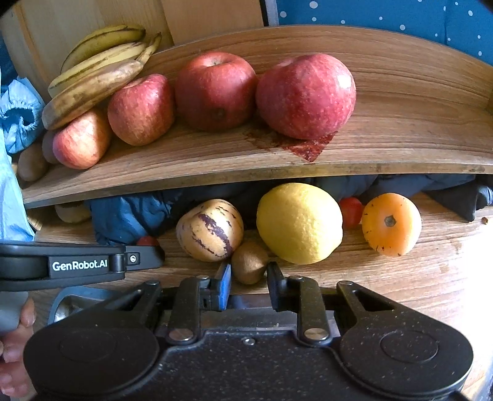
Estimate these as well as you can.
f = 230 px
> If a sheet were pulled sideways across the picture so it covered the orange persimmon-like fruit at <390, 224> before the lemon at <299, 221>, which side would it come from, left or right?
right
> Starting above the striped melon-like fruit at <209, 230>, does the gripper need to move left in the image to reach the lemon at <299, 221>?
no
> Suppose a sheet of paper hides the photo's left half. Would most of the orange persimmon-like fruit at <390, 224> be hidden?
no
